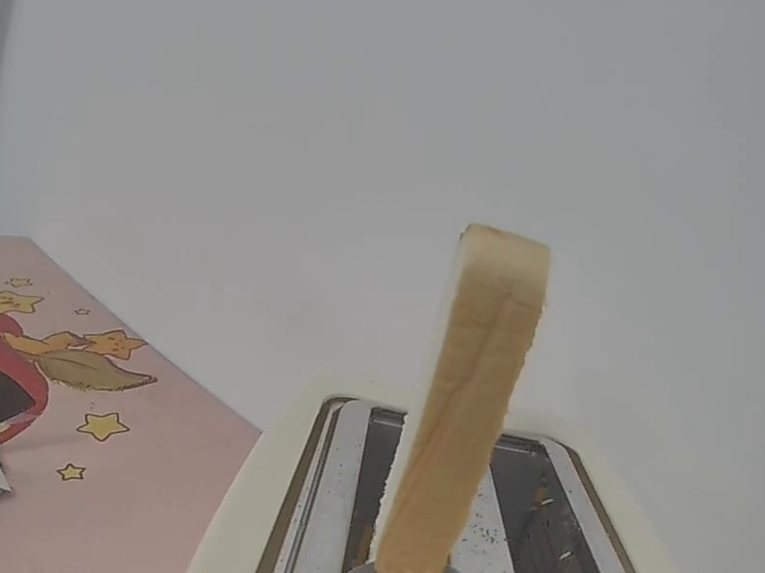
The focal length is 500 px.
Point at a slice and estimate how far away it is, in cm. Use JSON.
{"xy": [500, 275], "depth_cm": 6.4}
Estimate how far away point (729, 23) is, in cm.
20.1
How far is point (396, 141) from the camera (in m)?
0.319
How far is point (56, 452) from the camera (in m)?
0.317
